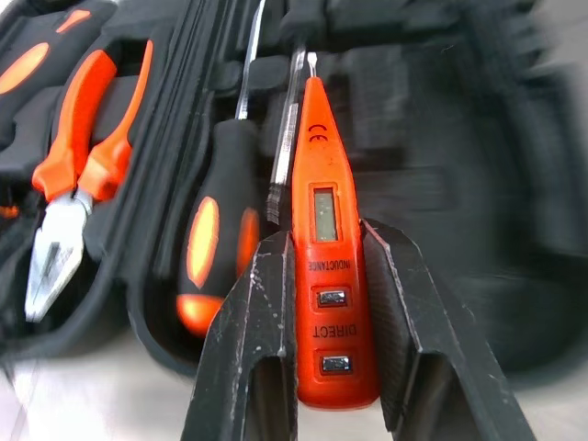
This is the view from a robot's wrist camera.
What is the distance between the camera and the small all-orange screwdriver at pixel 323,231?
The camera is 9.0 cm from the small all-orange screwdriver at pixel 323,231.
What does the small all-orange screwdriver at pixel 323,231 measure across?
roughly 1.7 cm
